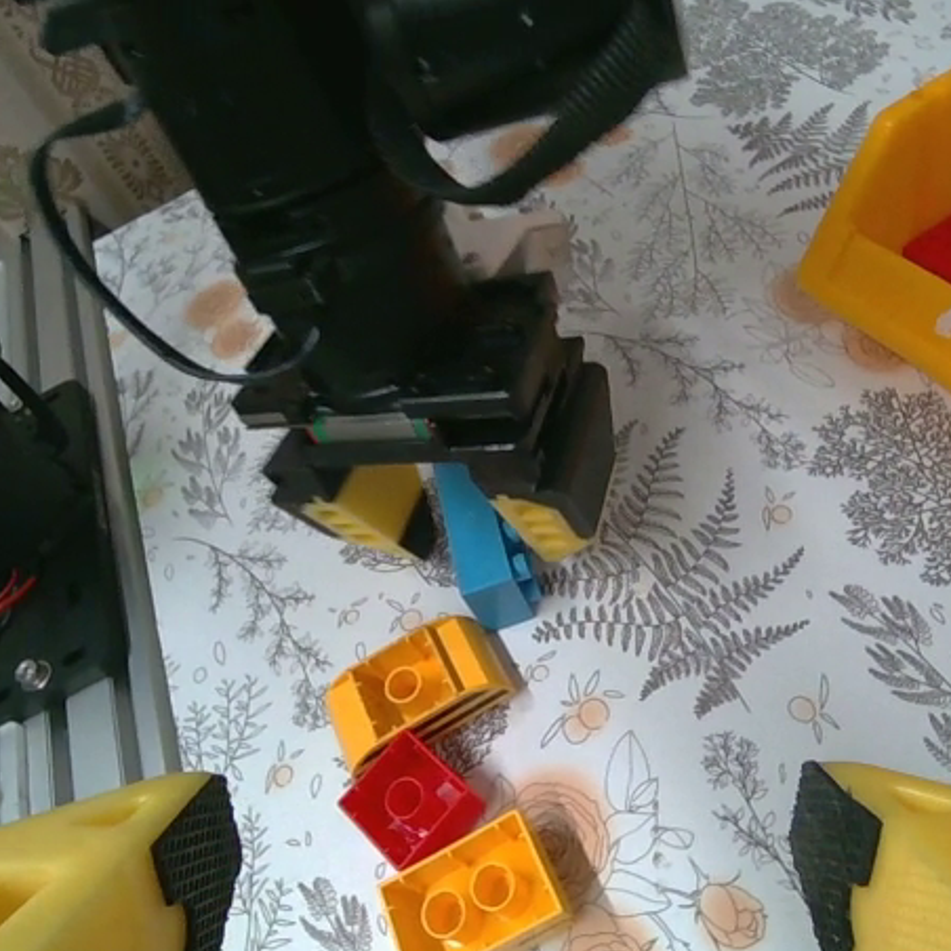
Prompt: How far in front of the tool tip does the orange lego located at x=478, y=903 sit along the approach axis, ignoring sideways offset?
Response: About 9.1 cm.

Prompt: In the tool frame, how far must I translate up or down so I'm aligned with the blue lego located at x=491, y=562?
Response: 7.0 cm down.

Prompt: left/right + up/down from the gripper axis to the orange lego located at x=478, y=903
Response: 0.8 cm to the left, 13.1 cm down.

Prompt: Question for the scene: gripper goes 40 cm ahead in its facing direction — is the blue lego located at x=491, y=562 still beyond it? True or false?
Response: False.

